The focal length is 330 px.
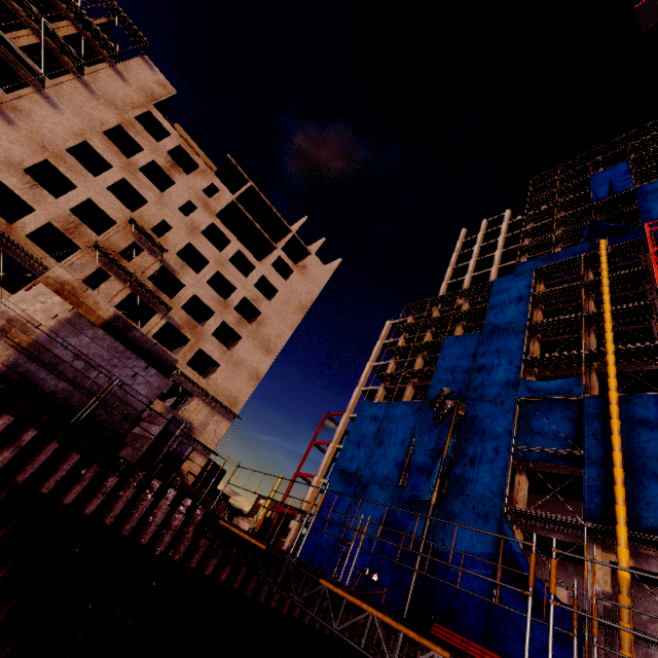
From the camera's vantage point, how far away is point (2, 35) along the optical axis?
85.7 feet

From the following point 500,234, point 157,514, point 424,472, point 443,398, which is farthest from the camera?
point 500,234

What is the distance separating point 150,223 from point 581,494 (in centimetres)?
4211

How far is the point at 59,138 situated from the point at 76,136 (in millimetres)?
1432

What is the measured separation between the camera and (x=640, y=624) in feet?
49.4

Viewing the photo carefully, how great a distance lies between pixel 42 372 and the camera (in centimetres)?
780

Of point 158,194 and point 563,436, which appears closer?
point 563,436

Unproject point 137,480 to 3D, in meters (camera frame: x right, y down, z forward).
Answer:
(-4.71, 3.73, 8.09)

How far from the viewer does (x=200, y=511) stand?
8953mm

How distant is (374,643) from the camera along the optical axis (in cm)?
1183

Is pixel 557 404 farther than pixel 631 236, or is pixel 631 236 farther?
pixel 631 236

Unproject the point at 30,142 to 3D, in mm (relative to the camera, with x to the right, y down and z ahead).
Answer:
(-24908, -15562, 27438)

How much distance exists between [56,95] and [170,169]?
33.2ft

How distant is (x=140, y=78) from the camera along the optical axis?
114 ft

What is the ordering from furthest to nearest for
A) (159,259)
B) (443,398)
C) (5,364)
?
(159,259)
(443,398)
(5,364)

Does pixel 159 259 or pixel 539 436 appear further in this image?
pixel 159 259

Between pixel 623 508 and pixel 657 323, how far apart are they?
1494 cm

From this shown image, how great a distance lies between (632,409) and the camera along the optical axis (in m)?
19.4

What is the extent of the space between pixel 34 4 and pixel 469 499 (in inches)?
2291

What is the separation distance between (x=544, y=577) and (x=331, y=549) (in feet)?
47.8

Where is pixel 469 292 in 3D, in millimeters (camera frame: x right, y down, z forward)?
(16756, -4358, 39281)

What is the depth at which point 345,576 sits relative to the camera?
23.7 meters

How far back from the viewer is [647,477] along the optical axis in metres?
16.9
